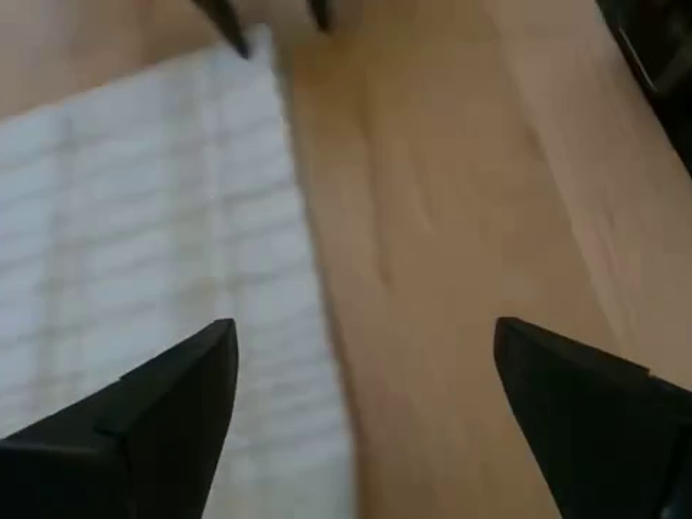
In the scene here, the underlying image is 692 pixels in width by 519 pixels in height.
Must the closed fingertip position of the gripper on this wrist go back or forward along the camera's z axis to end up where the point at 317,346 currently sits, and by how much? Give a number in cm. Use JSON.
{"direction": "forward", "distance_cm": 6.5}

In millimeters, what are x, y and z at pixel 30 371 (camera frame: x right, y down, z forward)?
(-133, 47, 187)

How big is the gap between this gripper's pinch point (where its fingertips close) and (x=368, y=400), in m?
0.06

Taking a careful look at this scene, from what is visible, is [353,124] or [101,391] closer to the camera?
[101,391]

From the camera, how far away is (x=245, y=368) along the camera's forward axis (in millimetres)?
175

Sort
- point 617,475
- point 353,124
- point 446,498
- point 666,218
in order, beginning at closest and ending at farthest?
point 617,475
point 446,498
point 666,218
point 353,124

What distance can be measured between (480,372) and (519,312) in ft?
0.09

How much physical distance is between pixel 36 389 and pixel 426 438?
0.16 meters

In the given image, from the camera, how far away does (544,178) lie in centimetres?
19.3

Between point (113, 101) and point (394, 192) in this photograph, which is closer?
point (394, 192)

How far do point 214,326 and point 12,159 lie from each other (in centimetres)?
23.0

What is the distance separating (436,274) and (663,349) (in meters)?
0.08

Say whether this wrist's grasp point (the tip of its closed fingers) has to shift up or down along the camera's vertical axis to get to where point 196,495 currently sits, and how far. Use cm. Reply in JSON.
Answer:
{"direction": "down", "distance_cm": 2.2}

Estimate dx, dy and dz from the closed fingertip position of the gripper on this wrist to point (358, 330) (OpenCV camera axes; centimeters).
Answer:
(0.0, 0.7, 6.6)

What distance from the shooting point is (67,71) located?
0.28 meters

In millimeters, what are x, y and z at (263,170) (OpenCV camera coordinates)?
(-39, -41, 217)

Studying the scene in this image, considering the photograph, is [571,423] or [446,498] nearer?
[571,423]

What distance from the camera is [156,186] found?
0.733 ft

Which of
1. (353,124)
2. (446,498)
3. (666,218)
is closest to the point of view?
(446,498)

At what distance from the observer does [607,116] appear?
201 mm

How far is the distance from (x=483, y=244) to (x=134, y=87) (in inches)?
8.29

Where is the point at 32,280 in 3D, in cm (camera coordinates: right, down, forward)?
(-14.7, 1.0, 20.9)

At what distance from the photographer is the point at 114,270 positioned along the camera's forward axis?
0.670ft

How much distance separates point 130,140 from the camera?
0.24m

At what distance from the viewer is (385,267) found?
18.6 cm

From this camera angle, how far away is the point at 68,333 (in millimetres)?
193

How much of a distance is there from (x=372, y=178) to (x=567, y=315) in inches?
3.74
